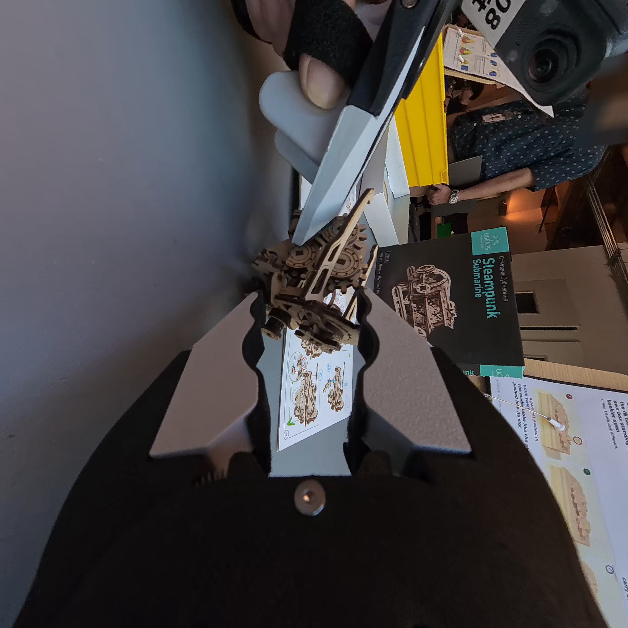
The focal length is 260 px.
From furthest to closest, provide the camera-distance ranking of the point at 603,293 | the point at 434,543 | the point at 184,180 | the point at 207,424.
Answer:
the point at 603,293 → the point at 184,180 → the point at 207,424 → the point at 434,543

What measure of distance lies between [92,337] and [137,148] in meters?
0.078

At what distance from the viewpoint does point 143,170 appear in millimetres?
111

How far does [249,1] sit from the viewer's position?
0.433 feet

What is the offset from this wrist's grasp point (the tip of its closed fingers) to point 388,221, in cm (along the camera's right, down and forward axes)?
(10.9, -11.9, 22.4)

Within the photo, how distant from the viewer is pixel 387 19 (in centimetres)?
10.1

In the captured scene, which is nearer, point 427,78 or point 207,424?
point 207,424

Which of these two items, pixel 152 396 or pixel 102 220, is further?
pixel 102 220

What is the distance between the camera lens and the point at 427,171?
0.495m

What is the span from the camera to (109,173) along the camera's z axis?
9.9 cm

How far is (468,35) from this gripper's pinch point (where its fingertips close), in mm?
1424

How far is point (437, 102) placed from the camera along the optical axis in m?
0.390

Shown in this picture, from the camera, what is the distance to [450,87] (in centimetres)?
214.2

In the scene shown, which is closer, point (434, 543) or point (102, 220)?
point (434, 543)

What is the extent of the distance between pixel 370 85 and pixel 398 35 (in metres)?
0.016

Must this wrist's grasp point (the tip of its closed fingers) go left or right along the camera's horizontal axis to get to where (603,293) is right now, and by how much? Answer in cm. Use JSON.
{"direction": "right", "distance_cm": 405.6}

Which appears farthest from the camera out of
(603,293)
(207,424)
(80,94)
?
(603,293)

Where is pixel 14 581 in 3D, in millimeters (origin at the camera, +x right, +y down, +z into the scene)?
(-85, 76, 75)

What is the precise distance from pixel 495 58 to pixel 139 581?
1.447 meters

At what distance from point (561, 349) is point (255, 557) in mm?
5025

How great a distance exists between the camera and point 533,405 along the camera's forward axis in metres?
0.343

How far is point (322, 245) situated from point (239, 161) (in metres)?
0.078

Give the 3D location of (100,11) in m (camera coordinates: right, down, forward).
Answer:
(-0.080, -0.113, 0.098)

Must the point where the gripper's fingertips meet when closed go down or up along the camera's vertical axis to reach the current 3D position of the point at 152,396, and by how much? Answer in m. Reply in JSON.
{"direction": "down", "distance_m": 0.037}

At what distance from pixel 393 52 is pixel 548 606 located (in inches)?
6.12

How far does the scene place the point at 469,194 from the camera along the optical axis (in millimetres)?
1418

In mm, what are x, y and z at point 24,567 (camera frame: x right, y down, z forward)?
(-85, 74, 77)
